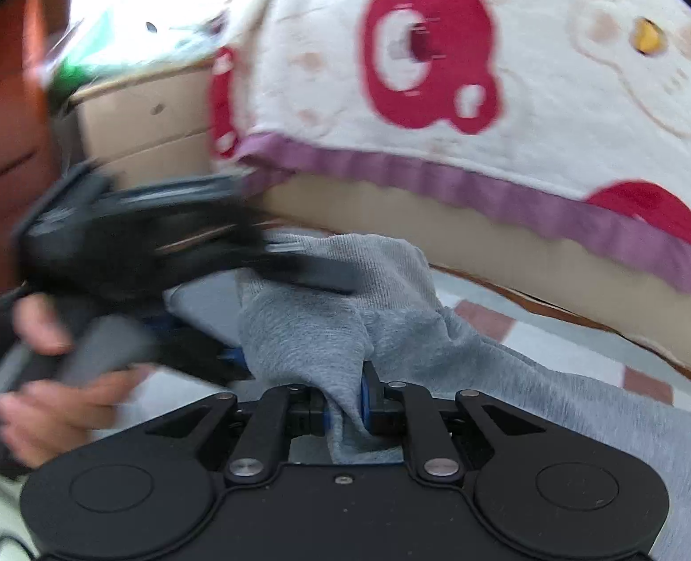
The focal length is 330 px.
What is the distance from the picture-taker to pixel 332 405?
10.0cm

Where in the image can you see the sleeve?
[313, 339]

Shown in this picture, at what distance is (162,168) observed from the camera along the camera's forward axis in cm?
61.4

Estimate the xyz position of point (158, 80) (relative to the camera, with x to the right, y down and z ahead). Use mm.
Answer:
(-397, -436, 524)

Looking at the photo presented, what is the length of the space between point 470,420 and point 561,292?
32.4 cm

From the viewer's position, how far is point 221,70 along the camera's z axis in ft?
1.711

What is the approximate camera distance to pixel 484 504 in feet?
0.139

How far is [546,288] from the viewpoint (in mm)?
330

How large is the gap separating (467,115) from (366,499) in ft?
1.204

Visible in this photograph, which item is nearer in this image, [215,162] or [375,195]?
[375,195]

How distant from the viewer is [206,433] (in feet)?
0.212

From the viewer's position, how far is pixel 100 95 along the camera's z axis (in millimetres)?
452

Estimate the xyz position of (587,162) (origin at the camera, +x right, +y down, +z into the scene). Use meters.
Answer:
(0.235, -0.117, 0.239)

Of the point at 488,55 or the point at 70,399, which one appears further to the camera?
the point at 488,55

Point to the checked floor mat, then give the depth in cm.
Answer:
[557,344], 30.4 cm

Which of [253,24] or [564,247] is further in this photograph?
[253,24]

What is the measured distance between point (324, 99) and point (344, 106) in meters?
0.038

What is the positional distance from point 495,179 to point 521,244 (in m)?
0.079

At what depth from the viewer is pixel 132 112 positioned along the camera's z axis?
518 millimetres
